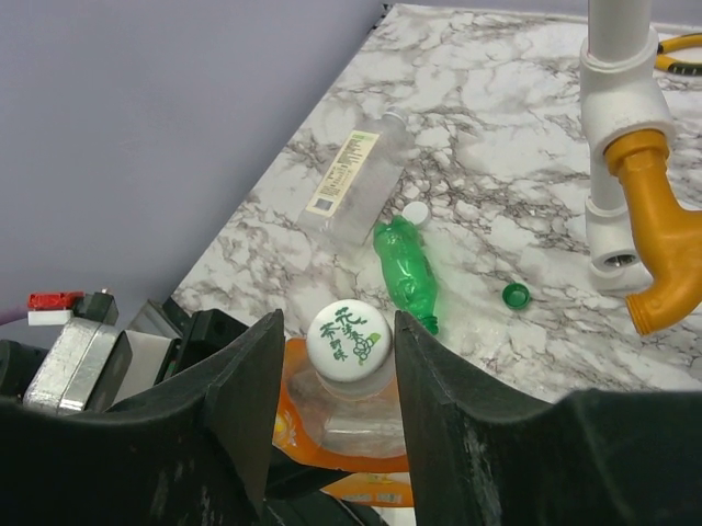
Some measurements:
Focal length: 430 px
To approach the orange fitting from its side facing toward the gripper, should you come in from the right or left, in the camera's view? left
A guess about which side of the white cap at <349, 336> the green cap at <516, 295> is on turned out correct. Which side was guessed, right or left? right
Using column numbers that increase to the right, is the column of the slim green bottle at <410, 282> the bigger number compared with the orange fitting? no
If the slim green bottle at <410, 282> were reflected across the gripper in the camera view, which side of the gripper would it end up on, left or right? left
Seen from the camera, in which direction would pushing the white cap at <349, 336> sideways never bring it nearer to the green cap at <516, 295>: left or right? left
